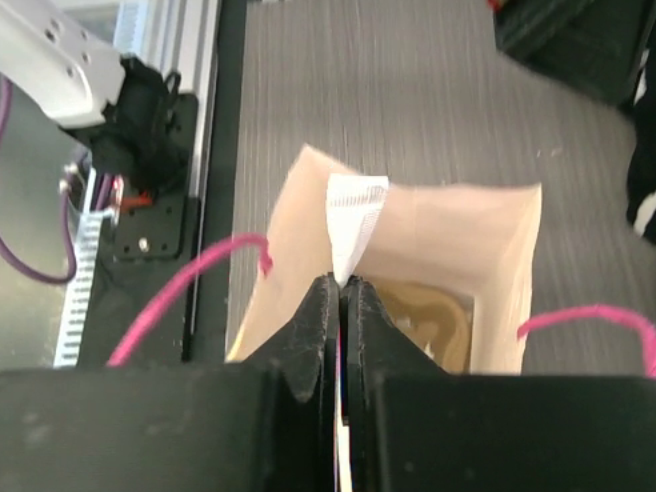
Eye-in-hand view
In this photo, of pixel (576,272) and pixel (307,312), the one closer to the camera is pixel (307,312).
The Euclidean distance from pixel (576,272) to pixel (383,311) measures 41.3 centimetres.
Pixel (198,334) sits 51.4 centimetres from the camera.
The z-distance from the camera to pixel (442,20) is 59.1 centimetres.
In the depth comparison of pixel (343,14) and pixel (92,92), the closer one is pixel (92,92).
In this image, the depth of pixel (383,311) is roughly 11.7 centimetres.
